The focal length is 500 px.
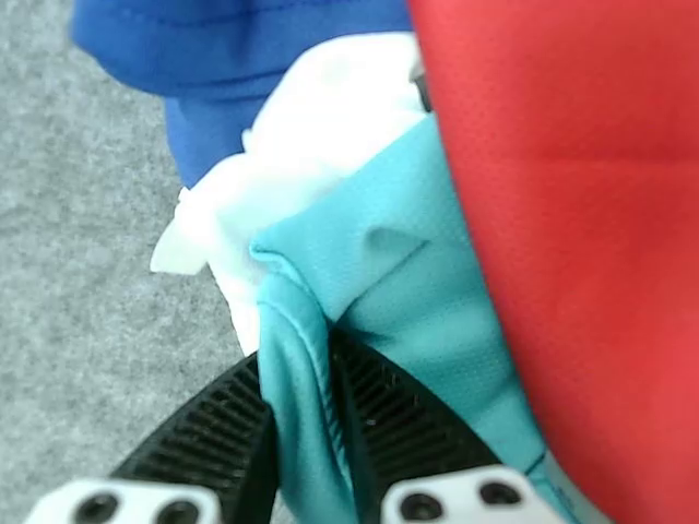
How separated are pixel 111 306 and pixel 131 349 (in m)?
0.01

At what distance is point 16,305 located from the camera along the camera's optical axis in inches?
5.21

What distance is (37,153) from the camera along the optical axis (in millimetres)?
137

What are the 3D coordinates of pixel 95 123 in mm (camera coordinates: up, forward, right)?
(37, 139, -67)

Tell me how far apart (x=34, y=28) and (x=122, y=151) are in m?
0.04

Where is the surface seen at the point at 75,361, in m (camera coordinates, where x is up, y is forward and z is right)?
(-0.027, 0.132, -0.069)

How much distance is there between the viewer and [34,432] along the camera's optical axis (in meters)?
0.13

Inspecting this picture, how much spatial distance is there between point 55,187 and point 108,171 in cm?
1.5

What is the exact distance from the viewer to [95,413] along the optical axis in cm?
13.0

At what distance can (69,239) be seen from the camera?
5.32 inches

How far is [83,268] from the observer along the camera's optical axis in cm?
13.4

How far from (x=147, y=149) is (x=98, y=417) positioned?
73mm

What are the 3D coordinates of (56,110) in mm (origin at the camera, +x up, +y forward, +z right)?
(41, 139, -78)

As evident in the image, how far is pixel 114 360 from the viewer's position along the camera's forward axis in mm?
132

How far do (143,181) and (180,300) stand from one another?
3.5 cm

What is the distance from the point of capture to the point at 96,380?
0.13m

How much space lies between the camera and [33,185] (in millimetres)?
136

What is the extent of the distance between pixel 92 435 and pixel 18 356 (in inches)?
1.12
